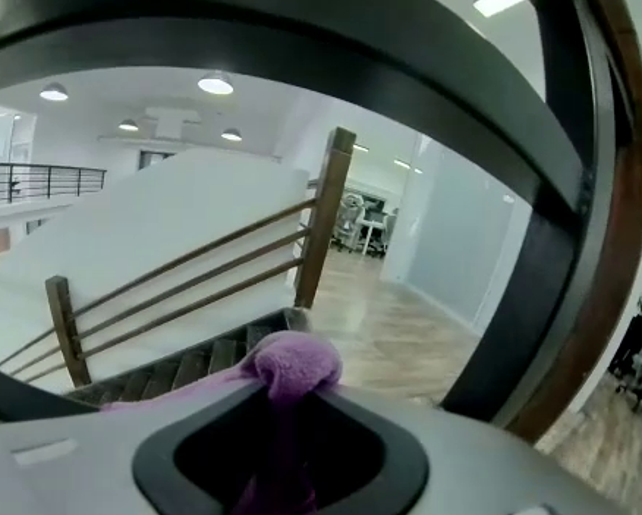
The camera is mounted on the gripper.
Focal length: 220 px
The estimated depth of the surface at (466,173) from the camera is 2.44 m.
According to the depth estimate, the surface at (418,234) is 3.01 m from the camera.
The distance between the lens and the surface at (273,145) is 6.07 m.
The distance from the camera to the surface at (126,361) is 1.26 m.
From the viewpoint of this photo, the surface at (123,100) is 3.76 m away.
